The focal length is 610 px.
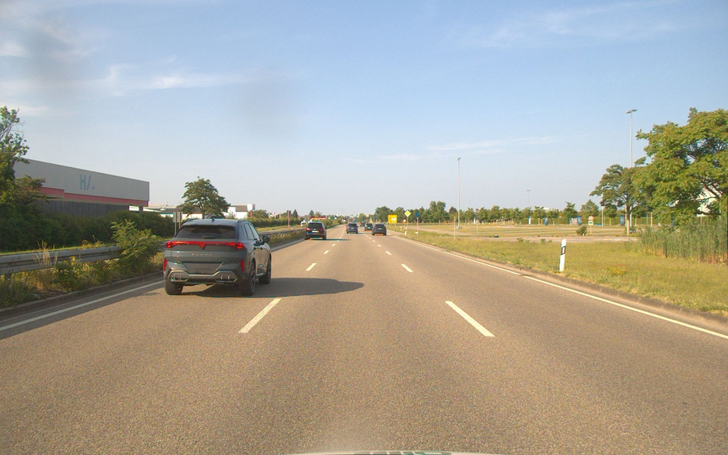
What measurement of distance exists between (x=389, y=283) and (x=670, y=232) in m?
24.4

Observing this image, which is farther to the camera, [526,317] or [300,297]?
[300,297]

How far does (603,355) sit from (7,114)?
56538mm

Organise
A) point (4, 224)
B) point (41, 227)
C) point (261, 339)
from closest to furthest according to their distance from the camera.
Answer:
point (261, 339) < point (4, 224) < point (41, 227)

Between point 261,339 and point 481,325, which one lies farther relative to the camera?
point 481,325

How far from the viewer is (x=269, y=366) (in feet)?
21.8

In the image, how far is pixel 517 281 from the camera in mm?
17544

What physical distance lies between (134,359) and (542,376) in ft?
14.7

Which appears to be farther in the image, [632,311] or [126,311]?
[632,311]

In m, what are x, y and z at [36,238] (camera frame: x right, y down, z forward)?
(-29.94, 1.28, 55.04)

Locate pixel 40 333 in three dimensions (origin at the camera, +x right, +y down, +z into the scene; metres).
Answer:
(-4.55, 1.44, 8.45)

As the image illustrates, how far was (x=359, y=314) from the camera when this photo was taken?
1065 cm

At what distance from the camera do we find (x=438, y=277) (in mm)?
18462

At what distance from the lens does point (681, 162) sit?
38686mm

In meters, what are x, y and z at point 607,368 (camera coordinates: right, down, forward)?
(2.65, 1.53, 6.81)

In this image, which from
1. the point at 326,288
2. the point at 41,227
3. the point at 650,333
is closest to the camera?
the point at 650,333

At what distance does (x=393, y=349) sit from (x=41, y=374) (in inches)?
155

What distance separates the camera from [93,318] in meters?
9.93

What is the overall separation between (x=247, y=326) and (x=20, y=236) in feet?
167

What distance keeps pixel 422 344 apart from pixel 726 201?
121 feet

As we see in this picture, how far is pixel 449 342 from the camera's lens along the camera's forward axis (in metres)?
8.15

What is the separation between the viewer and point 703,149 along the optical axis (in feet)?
143

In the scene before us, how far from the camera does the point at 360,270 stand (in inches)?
820
